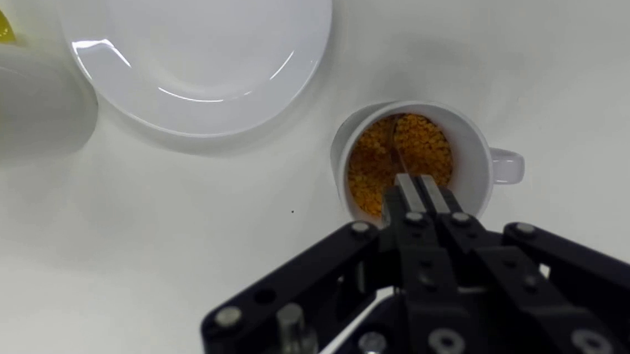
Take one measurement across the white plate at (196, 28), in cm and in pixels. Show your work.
Physical size ~ 18.1 cm
Opposite edges: (70, 45), (325, 45)
Size in pixels = 325 - 70 = 255 px
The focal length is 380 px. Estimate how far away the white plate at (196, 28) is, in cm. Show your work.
Depth = focal length * physical size / size in pixels = 380 * 18.1 / 255 = 27.0 cm
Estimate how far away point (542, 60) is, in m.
0.310
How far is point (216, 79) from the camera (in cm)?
28.9
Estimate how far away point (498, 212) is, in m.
0.324
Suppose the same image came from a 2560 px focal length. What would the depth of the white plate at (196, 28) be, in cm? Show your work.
Depth = focal length * physical size / size in pixels = 2560 * 18.1 / 255 = 181.7 cm
